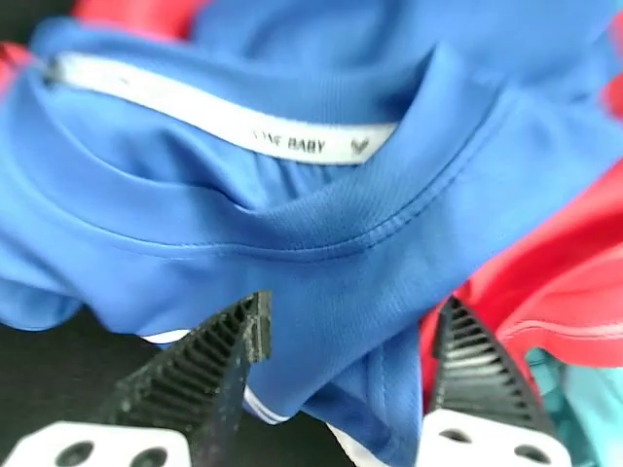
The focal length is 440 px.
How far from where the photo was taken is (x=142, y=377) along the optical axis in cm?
8.9

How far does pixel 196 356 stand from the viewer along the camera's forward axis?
0.099 metres

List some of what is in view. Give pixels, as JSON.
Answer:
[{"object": "red shirt", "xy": [554, 271]}, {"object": "crumpled blue shirt", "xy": [293, 214]}]

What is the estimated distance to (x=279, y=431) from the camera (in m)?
0.214

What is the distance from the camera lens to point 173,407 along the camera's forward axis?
3.40 inches

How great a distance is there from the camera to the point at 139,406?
0.274 ft

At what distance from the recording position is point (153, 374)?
91 mm
